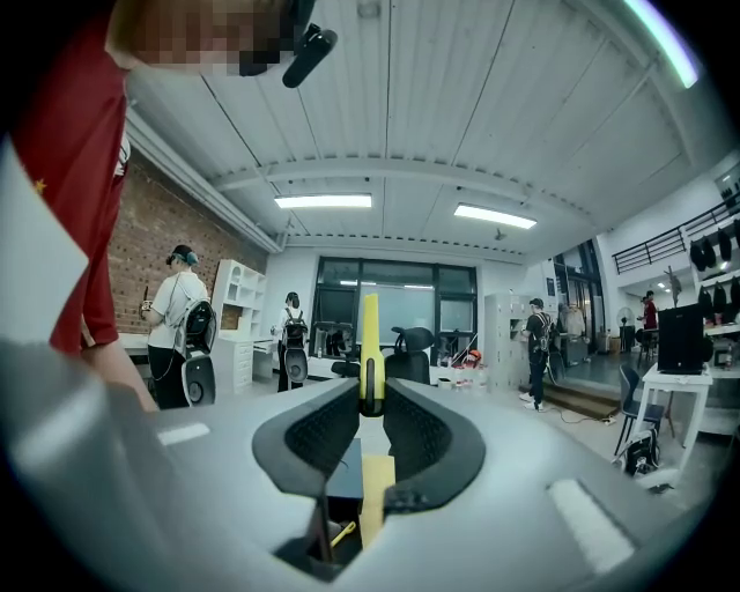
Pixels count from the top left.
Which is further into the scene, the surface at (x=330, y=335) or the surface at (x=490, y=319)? The surface at (x=330, y=335), it's more distant.
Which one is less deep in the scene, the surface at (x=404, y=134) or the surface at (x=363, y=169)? The surface at (x=404, y=134), by the look of it.
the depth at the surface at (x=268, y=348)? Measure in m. 2.44 m from the camera.
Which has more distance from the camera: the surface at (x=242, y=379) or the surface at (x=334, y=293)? It would be the surface at (x=334, y=293).
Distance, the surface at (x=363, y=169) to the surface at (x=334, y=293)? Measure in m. Roughly 2.69 m.
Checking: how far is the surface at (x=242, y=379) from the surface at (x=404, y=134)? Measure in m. Estimated: 3.60 m.
